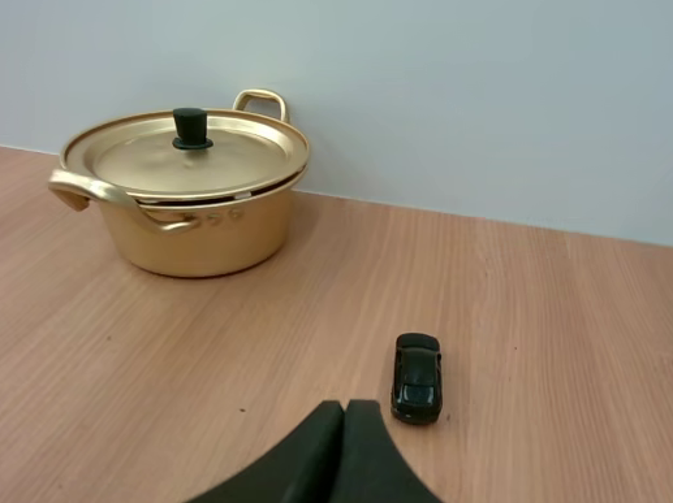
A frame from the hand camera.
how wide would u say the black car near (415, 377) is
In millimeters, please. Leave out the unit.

26

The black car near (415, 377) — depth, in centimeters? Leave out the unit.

27.3

